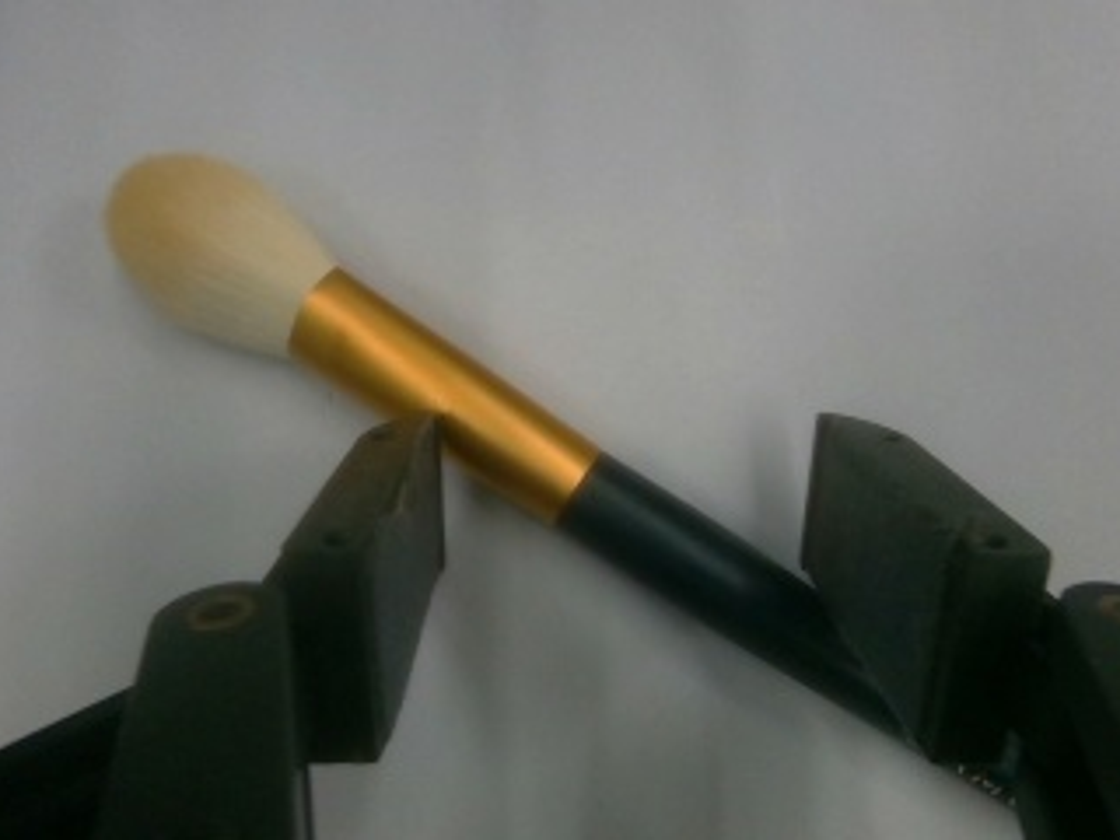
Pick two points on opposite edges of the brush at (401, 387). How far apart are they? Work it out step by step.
Real size: about 12.2 cm
Opposite edges: (121, 181), (812, 688)
Size in pixels = sqrt((812 - 121)^2 + (688 - 181)^2) = 857 px
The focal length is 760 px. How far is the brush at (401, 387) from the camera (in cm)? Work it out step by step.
Depth = focal length * real size / size in pixels = 760 * 12.2 / 857 = 10.8 cm
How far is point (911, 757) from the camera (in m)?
0.106
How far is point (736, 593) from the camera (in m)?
0.101
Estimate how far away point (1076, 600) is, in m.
0.064
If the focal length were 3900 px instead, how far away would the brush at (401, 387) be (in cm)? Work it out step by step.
Depth = focal length * real size / size in pixels = 3900 * 12.2 / 857 = 55.5 cm
